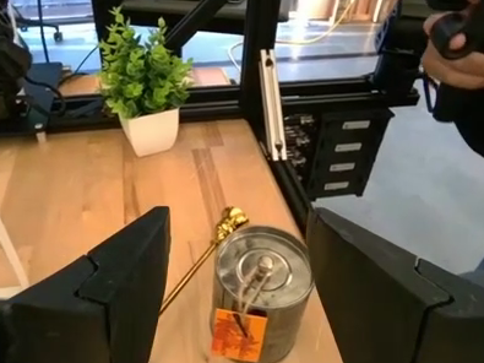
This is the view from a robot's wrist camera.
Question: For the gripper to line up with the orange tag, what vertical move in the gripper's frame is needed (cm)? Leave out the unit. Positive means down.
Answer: 17.0

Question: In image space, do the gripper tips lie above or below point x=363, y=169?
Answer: below

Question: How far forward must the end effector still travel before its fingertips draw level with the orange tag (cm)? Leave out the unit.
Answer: 12.6

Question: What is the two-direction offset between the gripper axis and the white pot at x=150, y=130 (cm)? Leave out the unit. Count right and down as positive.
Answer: -7.7, 9.0

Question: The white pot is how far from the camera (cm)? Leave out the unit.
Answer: 51.0

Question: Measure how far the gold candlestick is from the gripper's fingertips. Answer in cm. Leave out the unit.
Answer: 31.8

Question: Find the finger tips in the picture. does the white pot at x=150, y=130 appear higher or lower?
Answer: higher

